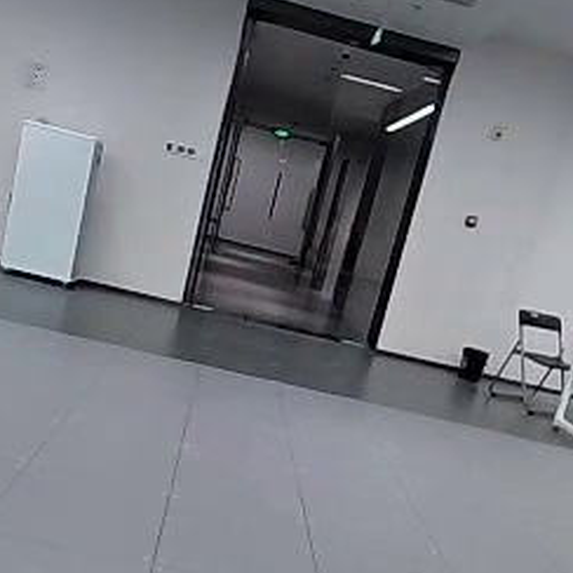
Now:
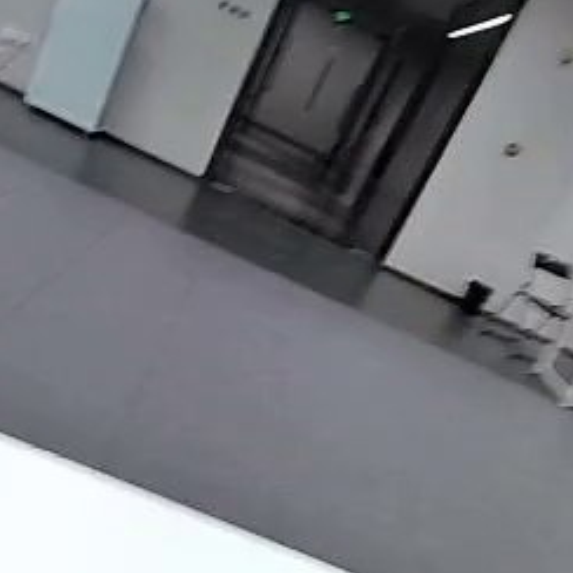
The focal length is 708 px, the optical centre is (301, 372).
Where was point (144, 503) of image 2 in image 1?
out of view
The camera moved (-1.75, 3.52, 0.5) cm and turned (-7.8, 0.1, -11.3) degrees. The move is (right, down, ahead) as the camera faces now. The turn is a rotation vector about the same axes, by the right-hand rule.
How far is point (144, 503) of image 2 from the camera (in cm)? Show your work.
Match in image 1: out of view, so can't triangulate
Depth ≈ 46.8 cm
